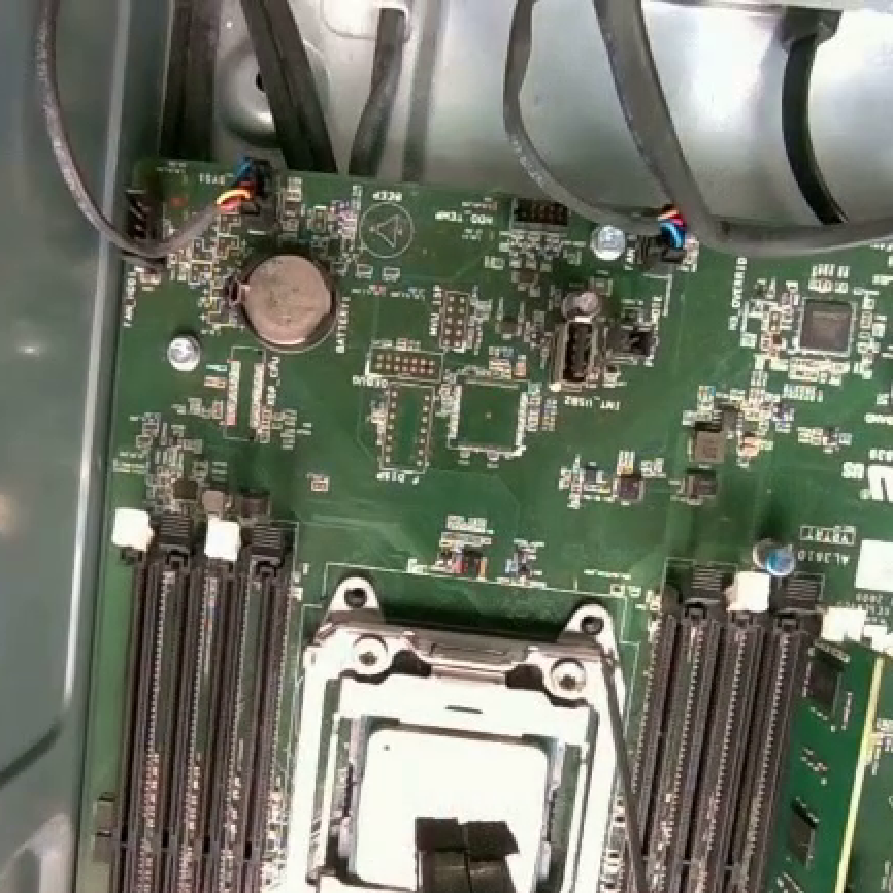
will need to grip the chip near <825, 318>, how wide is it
Around 0.012 m
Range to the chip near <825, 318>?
Around 0.184 m
